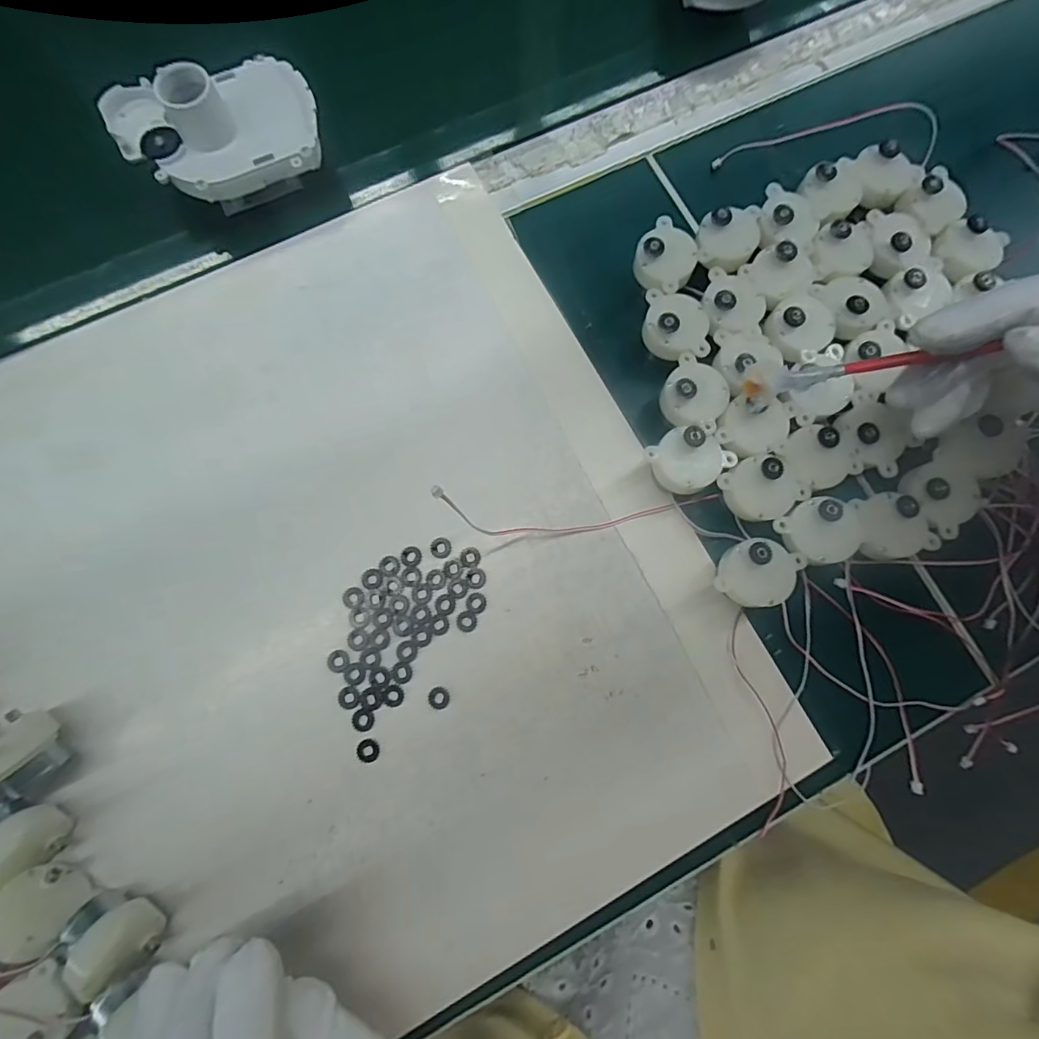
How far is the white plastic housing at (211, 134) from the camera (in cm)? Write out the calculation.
Endpoints: (102, 120), (318, 120)
Physical span ≈ 11.6 cm
Span in the image = 318 − 102 = 216 px
Focal length ≈ 520 px
Distance = focal length × physical span ÷ span in the image = 520 × 11.6 ÷ 216 = 27.9 cm
